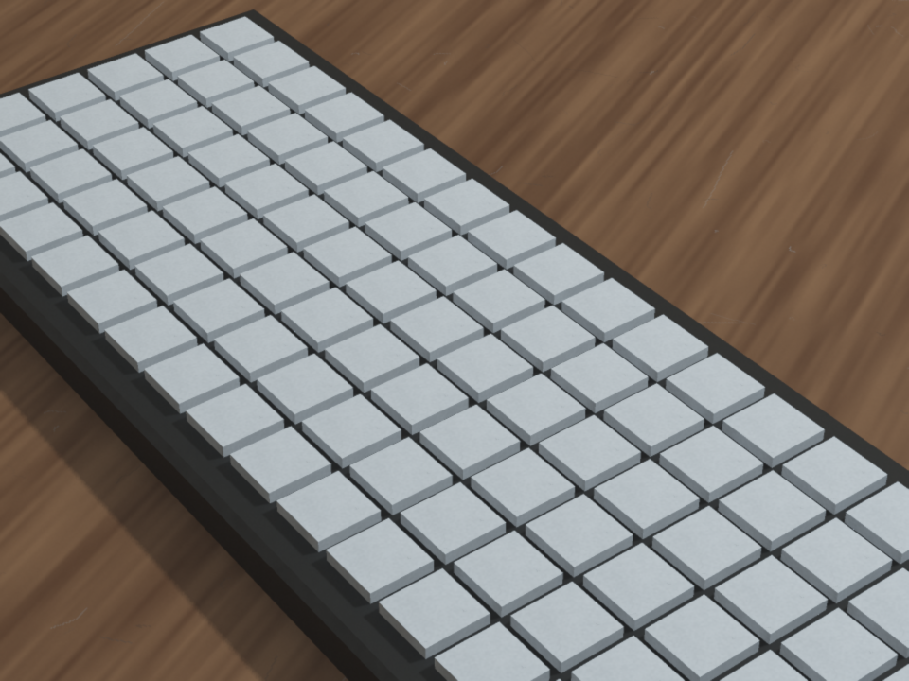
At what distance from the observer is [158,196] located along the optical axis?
0.507m

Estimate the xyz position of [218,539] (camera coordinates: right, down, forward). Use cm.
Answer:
(-5.2, 4.4, 42.3)

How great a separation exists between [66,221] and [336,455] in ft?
0.386

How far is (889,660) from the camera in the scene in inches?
14.81

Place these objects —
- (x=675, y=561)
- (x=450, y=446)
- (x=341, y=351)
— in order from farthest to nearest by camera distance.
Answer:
(x=341, y=351) → (x=450, y=446) → (x=675, y=561)

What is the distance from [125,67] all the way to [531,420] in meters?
0.196

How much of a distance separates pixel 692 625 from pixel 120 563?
12.7 cm

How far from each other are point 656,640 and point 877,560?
0.052m

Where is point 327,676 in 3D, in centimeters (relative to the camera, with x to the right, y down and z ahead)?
(-2.6, 6.9, 39.5)

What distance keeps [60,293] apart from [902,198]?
0.764 feet

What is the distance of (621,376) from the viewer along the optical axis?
44.6cm

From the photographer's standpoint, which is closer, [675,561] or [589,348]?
[675,561]

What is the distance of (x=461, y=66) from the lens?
596 millimetres

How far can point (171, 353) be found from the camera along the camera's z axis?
0.456 meters

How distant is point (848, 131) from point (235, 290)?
0.199 meters

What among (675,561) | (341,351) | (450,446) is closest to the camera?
(675,561)

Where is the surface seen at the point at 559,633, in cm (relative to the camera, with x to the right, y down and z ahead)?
(2.1, 5.8, 38.2)

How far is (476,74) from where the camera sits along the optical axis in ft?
1.942

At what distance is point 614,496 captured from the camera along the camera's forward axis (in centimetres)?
41.4

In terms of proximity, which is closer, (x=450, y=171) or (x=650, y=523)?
(x=650, y=523)

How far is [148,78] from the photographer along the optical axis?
21.88 inches

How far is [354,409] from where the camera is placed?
0.437 meters
